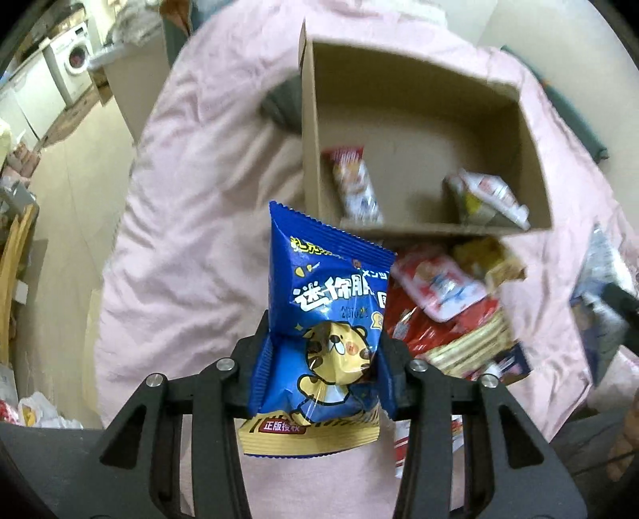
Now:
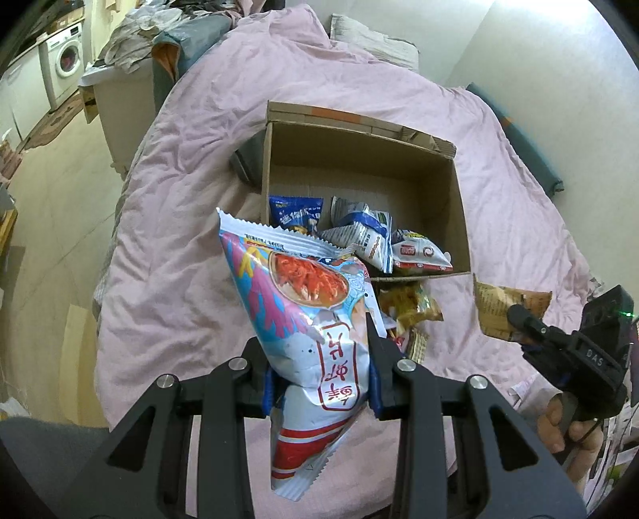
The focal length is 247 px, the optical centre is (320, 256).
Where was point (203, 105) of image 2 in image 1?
[224, 53]
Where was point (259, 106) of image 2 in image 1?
[289, 55]
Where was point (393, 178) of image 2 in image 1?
[453, 122]
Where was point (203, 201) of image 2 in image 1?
[229, 149]
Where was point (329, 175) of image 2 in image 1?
[382, 114]
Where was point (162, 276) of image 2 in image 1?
[174, 240]
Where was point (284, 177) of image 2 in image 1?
[329, 115]
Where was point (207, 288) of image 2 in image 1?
[235, 252]
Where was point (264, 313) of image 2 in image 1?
moved
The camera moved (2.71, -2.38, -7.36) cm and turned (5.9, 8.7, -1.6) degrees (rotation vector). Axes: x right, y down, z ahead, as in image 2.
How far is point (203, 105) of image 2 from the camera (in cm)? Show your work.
In image 1: (224, 53)
Lens distortion: too large to triangulate
Depth by eye ≈ 36.4 cm
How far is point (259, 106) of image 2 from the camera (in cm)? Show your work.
In image 1: (289, 55)
Lens distortion: too large to triangulate
Depth by eye ≈ 46.5 cm
